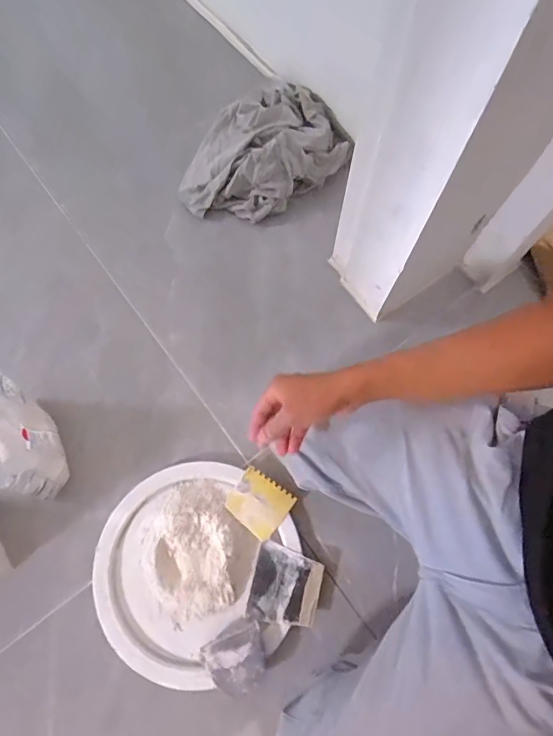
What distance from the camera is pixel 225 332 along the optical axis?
0.848 m

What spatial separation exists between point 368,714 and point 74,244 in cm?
86.0

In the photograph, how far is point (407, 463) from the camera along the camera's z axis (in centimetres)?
50.6

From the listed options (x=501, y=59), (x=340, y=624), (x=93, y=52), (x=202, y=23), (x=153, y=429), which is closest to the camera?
(x=501, y=59)

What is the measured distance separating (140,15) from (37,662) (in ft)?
4.704

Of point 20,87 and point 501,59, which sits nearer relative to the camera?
point 501,59

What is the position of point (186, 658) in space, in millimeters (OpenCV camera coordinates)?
(-128, 411, 647)

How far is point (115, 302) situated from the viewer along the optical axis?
0.828 m

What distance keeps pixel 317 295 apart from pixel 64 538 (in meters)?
0.600

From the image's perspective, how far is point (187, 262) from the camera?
85.6 cm

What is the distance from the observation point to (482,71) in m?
0.396

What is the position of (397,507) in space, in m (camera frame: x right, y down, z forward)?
(0.138, 0.160, 0.523)

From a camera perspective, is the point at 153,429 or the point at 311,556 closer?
the point at 311,556

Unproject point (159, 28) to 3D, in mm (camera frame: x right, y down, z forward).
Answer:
(-302, -876, 1183)

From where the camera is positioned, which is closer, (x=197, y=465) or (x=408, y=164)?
(x=408, y=164)

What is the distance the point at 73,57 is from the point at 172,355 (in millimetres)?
1037

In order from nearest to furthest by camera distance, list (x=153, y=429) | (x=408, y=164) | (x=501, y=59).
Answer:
(x=501, y=59) < (x=408, y=164) < (x=153, y=429)

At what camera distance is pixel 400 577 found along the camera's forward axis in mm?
704

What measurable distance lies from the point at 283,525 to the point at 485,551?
1.041 ft

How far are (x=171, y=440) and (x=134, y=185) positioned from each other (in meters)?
0.489

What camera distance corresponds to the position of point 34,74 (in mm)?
1297

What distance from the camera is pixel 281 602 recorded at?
663 millimetres

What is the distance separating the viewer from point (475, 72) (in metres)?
0.400
